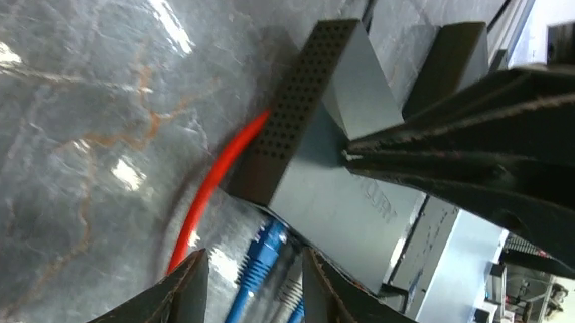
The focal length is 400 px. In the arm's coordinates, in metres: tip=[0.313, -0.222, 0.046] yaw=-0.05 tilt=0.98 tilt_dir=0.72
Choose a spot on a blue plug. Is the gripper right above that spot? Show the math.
Blue plug: pixel (260, 257)
Going straight down, the gripper lands at: (187, 234)
Error right in the image ≈ 0.026 m
Error up in the image ≈ -0.014 m
Image right, in the arm's axes = (cos(yaw), sin(yaw)) = (cos(-0.05), sin(-0.05)) = (0.999, -0.050)
Image up, in the arm's axes = (-sin(yaw), cos(yaw)) = (0.050, 0.999)
Move = error right * image right + error up * image up = 0.026 * (0.999, -0.050) + (-0.014) * (0.050, 0.999) = (0.025, -0.015) m
Goal = tip + move = (0.313, -0.222) + (0.025, -0.015) = (0.338, -0.237) m
Length of the move = sqrt(0.025^2 + (-0.015)^2) = 0.029 m
Lined up (within 0.02 m)? 0.029 >= 0.02, so no
